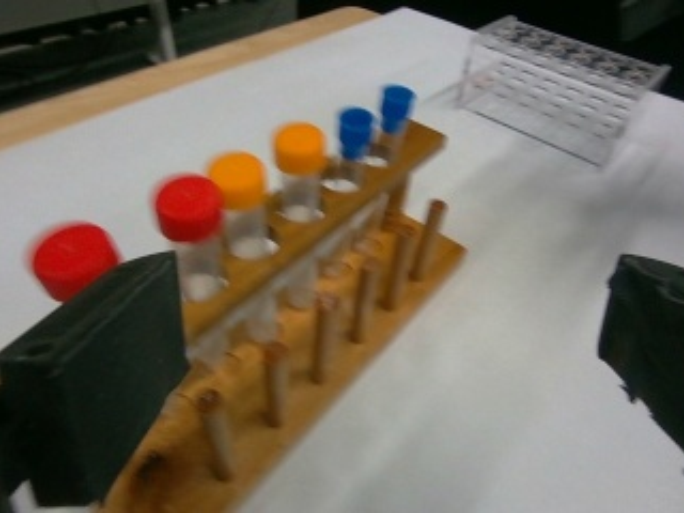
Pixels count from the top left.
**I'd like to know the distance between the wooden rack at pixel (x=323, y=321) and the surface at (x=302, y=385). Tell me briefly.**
Close to 0.05 meters.

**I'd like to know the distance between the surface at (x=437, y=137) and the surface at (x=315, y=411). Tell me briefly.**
Close to 0.16 meters.

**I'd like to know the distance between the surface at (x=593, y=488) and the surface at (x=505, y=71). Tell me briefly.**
Close to 0.35 meters.

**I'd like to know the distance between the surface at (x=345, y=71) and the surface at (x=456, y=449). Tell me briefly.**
Close to 0.42 meters.

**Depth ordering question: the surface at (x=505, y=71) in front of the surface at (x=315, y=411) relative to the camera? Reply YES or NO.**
NO.

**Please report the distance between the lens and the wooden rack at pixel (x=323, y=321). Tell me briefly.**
The camera is 0.19 meters from the wooden rack at pixel (x=323, y=321).

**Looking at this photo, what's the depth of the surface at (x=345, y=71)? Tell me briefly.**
Its depth is about 0.51 meters.

